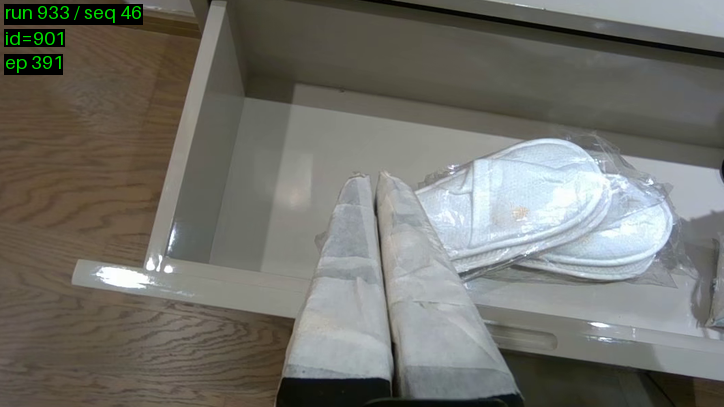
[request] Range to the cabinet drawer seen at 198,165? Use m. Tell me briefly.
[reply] I'd say 0.432m.
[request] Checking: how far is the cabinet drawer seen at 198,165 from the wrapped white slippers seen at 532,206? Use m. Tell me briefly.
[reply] I'd say 0.355m.
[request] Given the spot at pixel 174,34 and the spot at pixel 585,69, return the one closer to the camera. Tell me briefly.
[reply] The spot at pixel 585,69 is nearer.
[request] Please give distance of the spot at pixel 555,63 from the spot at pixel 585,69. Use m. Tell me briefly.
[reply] Looks like 0.034m.
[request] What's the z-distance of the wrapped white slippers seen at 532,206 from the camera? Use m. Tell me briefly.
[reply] It's roughly 0.492m from the lens.
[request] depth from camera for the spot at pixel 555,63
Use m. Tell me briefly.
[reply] Looks like 0.473m.
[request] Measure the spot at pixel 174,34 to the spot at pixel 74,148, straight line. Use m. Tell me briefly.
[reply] roughly 0.362m
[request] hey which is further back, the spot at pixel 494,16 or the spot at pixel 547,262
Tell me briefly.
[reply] The more distant is the spot at pixel 547,262.
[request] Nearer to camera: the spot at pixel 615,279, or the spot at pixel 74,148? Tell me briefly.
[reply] The spot at pixel 615,279 is closer to the camera.
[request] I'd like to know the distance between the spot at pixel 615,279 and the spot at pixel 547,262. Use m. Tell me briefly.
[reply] The distance is about 0.096m.
